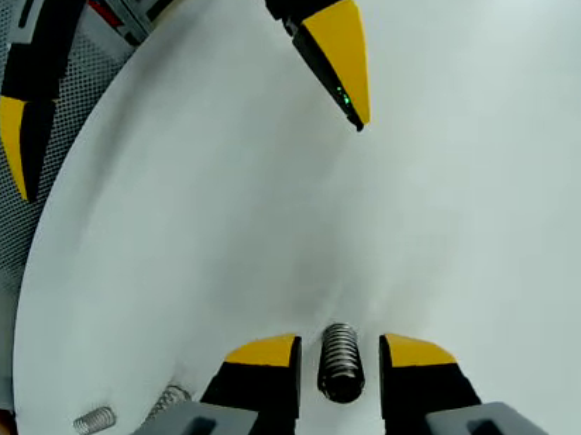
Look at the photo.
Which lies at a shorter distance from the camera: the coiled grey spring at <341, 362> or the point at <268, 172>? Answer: coiled grey spring at <341, 362>
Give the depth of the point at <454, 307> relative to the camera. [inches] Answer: 5.2
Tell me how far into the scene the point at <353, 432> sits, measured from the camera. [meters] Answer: 0.132
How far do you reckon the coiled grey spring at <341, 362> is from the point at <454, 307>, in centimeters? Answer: 7.7
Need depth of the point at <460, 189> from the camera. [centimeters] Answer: 13.9
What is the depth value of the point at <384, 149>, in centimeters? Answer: 14.7
